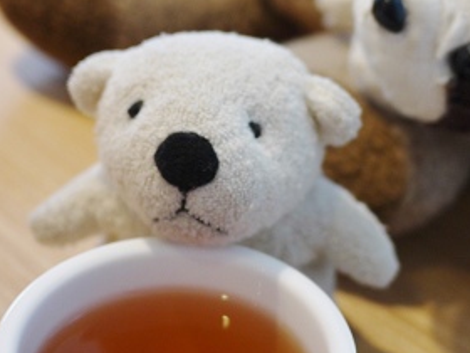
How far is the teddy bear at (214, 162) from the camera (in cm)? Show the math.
Edges: (33, 211), (397, 275)
True size ≈ 12.5 cm
Size in the image = √((397 − 33)² + (275 − 211)²) = 370 px
Focal length ≈ 870 px
Distance = focal length × true size / size in the image = 870 × 12.5 / 370 = 29.4 cm
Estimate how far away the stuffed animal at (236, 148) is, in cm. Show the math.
Edges: (34, 210), (396, 275)
True size ≈ 12.4 cm
Size in the image = √((396 − 34)² + (275 − 210)²) = 368 px
Distance = focal length × true size / size in the image = 870 × 12.4 / 368 = 29.3 cm
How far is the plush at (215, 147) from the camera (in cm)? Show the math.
Edges: (35, 209), (395, 276)
True size ≈ 12.4 cm
Size in the image = √((395 − 35)² + (276 − 209)²) = 366 px
Distance = focal length × true size / size in the image = 870 × 12.4 / 366 = 29.5 cm
